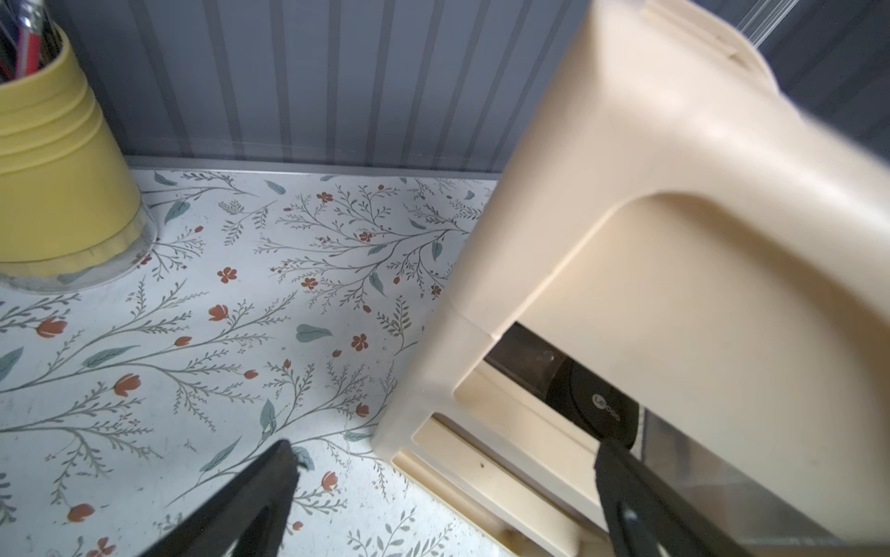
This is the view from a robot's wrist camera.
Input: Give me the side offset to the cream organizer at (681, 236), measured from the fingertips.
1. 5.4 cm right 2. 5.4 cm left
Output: 1
